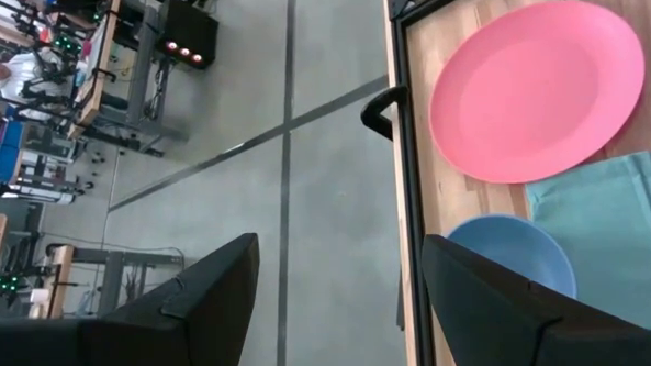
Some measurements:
Query: what's the forward distance to the blue bowl at 503,236 from the fingertips along the tool axis
[cm]
Result: ~28.6 cm
Query: Which direction, left or right, aligns the end effector with the blue bowl at 503,236?
Result: Right
Query: Left or right: where is the napkin at 595,204 relative to the jaws?
Result: Right
